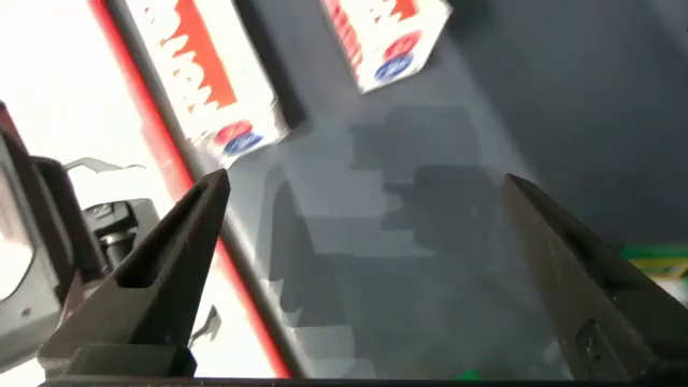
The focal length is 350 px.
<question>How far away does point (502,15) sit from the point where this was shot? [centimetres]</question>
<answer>23 cm</answer>
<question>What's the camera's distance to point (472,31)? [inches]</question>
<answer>9 in</answer>
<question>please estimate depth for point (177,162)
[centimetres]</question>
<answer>19 cm</answer>
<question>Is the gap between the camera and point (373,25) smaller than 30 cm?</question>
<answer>Yes</answer>
